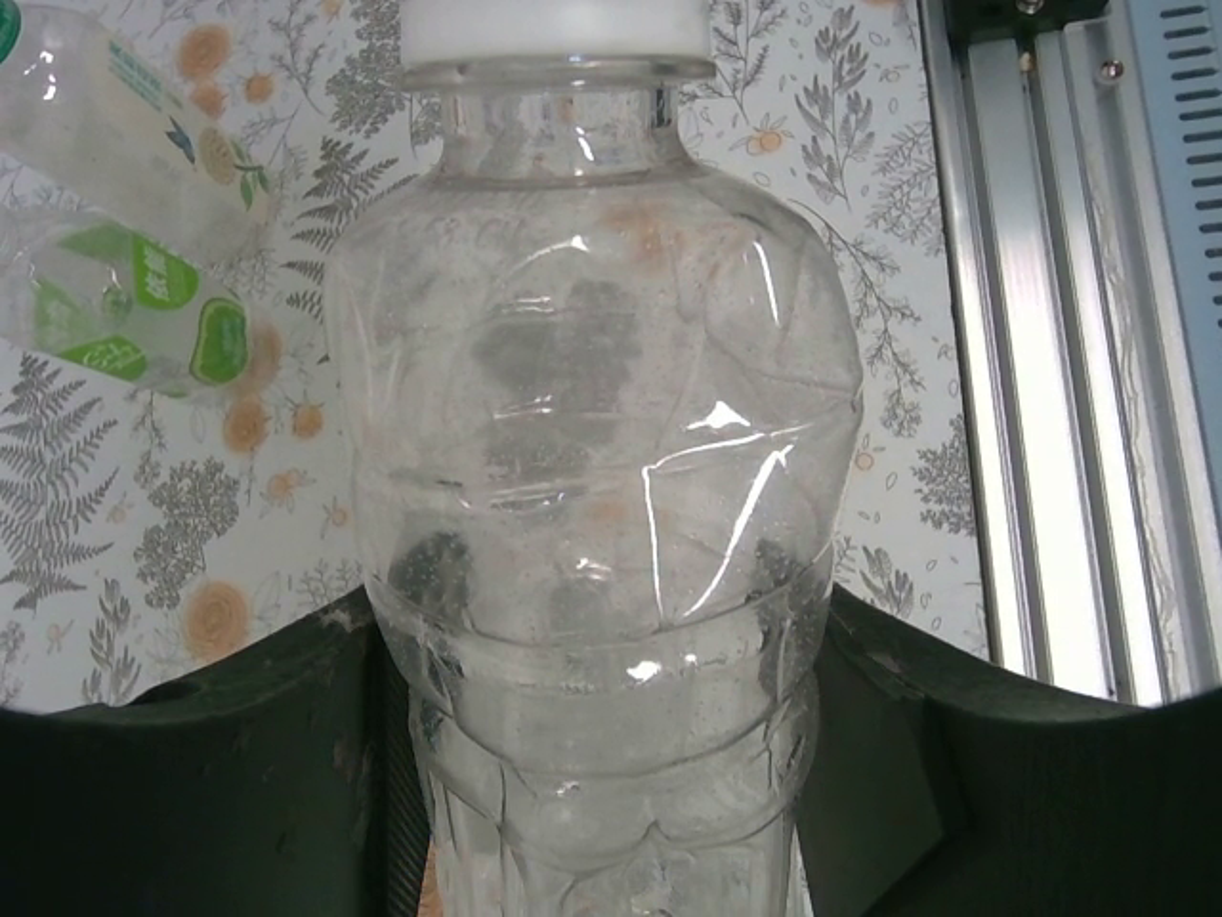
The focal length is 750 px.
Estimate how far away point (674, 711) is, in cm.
7.4
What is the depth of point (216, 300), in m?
0.38
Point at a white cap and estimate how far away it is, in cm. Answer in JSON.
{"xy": [443, 29], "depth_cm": 6.9}
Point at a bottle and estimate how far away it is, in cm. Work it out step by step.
Pixel: (90, 115)
Edge pixels: (84, 195), (158, 72)
Span in pixels = sqrt((158 - 84)^2 + (195 - 72)^2) = 144 px
Physical span ≈ 6.8 cm
Depth = focal length * physical span / span in pixels = 750 * 6.8 / 144 = 35.4 cm
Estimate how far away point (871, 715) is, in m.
0.08
